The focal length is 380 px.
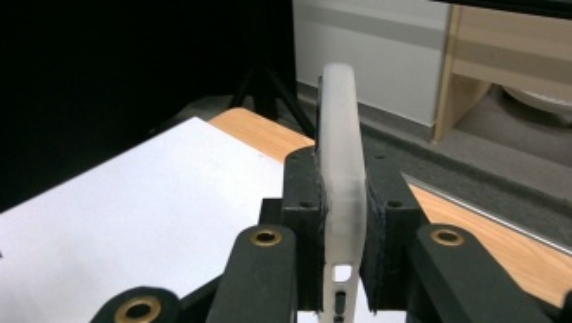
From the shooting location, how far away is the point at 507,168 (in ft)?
4.642

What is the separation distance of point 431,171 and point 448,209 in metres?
1.030

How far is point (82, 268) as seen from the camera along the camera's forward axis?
1.517 ft

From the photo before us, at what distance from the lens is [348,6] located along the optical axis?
1.520 metres

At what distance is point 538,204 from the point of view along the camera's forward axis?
1.262m

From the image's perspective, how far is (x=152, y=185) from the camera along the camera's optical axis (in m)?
0.576

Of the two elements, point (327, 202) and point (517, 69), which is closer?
point (327, 202)

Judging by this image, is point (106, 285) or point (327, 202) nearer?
point (327, 202)

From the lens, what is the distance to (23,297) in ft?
1.432

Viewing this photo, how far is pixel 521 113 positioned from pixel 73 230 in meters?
1.838

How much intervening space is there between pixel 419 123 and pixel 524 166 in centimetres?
43.7

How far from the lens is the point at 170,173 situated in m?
0.595

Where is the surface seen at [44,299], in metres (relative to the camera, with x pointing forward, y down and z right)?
(0.432, 0.154, -0.270)

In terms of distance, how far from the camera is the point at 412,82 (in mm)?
1504

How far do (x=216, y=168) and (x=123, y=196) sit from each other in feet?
0.460

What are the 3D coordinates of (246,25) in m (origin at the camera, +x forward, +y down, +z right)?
(1.535, -0.560, -0.160)

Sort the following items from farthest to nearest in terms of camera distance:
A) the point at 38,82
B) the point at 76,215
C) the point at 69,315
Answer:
1. the point at 38,82
2. the point at 76,215
3. the point at 69,315

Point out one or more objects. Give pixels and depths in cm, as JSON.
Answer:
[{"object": "case", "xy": [344, 175], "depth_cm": 8.6}]
